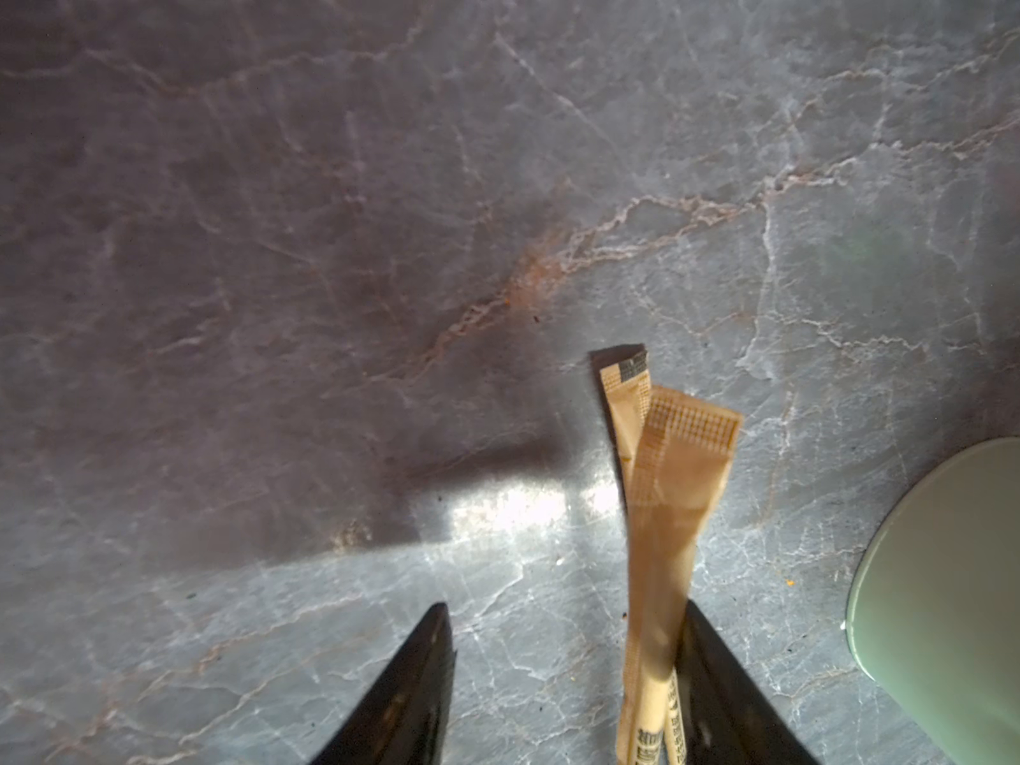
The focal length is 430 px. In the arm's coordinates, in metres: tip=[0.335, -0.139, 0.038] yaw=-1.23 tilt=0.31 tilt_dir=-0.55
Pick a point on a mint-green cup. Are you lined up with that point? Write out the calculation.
Mint-green cup: at (1014, 595)
Spot straight below the gripper: (539, 547)
Offset right in the picture ≈ 0.126 m
Offset up in the picture ≈ -0.012 m
Picture right, in the arm's axes = (cos(yaw), sin(yaw)) = (cos(-1.23), sin(-1.23)) = (0.334, -0.942)
Picture up, in the arm's axes = (-sin(yaw), cos(yaw)) = (0.942, 0.334)
Move = offset right · picture right + offset up · picture up = 0.126 · (0.334, -0.942) + (-0.012) · (0.942, 0.334) = (0.031, -0.123) m
New position = tip + move = (0.335, -0.139) + (0.031, -0.123) = (0.366, -0.262) m
Distance to move = √(0.031² + (-0.123)²) = 0.127 m
Lined up (within 0.02 m)? 0.127 ≥ 0.02, so no
